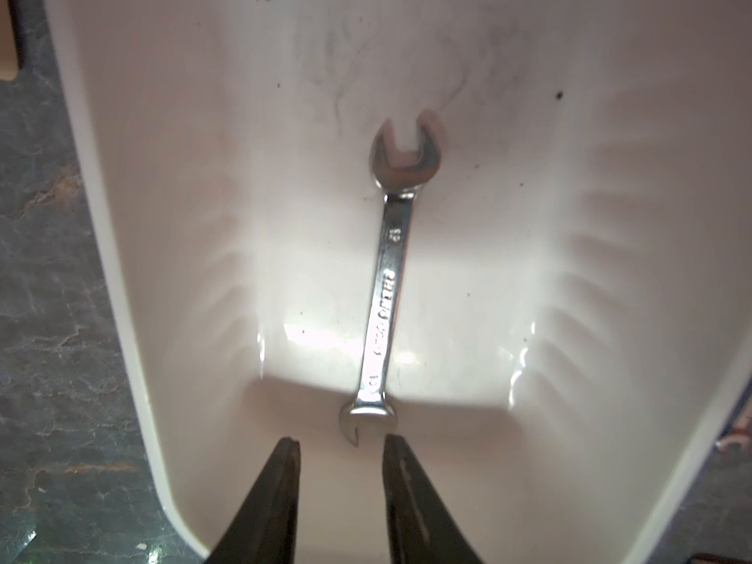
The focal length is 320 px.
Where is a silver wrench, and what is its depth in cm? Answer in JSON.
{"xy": [387, 292], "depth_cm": 14.8}
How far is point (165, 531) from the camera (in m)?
0.23
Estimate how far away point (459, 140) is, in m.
0.12
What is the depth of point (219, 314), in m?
0.13
